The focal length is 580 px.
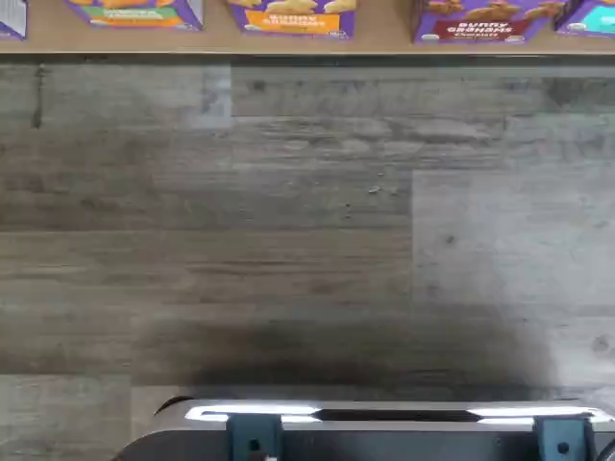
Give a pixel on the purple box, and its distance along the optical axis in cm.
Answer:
(480,21), 64.1 cm

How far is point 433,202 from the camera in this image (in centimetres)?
79.2

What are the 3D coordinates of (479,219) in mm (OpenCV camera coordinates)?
(224, -29, 791)

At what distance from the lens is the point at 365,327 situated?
0.795 m

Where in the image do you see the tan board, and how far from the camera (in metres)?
(385, 41), 0.724 metres

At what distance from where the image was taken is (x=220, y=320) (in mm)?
800

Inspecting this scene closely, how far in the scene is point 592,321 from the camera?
0.788 meters

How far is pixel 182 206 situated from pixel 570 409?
1.759ft

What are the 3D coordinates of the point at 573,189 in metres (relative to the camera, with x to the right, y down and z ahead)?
(0.348, -0.069, 0.788)

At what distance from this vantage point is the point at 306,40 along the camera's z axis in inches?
28.51

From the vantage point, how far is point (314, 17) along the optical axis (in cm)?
65.0

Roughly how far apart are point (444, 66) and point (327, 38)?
0.580 ft

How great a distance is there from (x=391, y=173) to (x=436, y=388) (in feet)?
0.985

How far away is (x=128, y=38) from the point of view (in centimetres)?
72.5

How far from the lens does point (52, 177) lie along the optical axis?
804 mm

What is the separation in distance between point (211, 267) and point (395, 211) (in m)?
0.264
